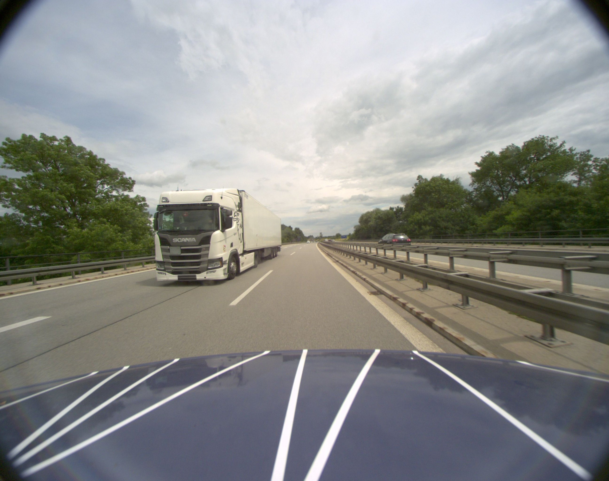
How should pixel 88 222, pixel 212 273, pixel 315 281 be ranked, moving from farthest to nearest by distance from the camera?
pixel 88 222, pixel 315 281, pixel 212 273

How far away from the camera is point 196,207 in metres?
7.69

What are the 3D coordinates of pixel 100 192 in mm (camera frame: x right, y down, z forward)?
(-24306, -5995, 25358)

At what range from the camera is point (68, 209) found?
22036mm

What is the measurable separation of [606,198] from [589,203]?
2314 mm

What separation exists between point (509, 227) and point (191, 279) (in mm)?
38529

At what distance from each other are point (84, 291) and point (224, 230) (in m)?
5.34

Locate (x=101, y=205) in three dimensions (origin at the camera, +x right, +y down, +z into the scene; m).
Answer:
(-25.62, -4.64, 26.83)

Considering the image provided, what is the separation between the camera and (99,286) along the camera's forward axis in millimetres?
8584

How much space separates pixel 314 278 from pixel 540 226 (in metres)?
28.7

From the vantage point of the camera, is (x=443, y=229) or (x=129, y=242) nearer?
(x=129, y=242)

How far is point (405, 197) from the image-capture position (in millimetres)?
72343

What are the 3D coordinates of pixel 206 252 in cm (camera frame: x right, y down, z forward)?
(-349, 32, 753)

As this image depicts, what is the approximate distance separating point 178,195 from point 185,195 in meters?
0.93

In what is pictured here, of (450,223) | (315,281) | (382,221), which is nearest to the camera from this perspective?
(315,281)

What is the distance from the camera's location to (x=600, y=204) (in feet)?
62.7

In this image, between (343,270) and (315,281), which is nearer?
(315,281)

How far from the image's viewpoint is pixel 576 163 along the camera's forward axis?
47574mm

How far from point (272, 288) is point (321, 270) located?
3918 mm

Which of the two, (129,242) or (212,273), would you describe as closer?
(212,273)

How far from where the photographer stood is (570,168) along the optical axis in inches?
1923

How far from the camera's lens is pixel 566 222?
2130 cm

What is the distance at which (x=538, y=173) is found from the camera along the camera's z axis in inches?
1828
